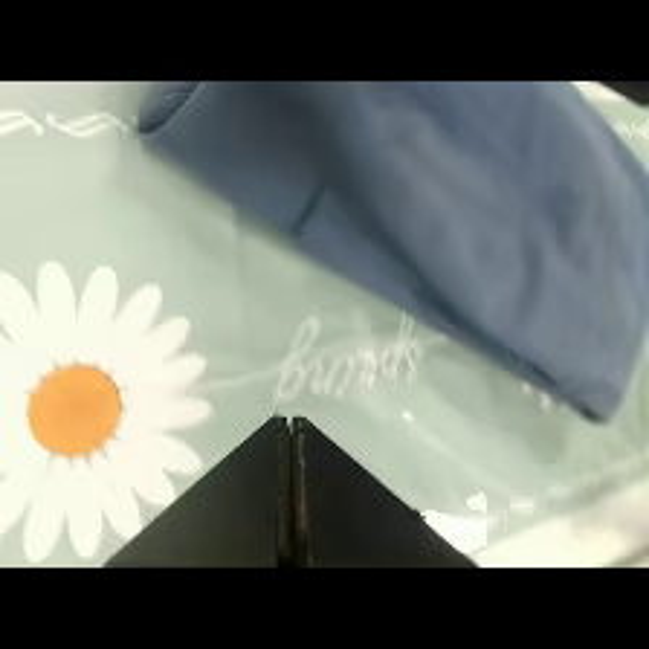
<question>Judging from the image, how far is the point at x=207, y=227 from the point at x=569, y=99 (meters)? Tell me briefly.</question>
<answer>Measured point to point, the point at x=207, y=227 and the point at x=569, y=99 are 0.265m apart.</answer>
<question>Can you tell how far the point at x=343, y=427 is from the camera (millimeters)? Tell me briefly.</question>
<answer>Seen from the camera, the point at x=343, y=427 lies at a depth of 361mm.</answer>
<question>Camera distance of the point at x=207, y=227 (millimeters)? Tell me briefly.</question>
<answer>The camera sees the point at x=207, y=227 at a depth of 313mm.</answer>
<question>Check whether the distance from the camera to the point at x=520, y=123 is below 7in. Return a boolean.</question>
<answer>False</answer>
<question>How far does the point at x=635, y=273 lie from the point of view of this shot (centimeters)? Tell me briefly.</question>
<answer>The point at x=635, y=273 sits 49.1cm from the camera.</answer>
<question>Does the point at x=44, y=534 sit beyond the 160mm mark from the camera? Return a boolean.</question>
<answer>True</answer>
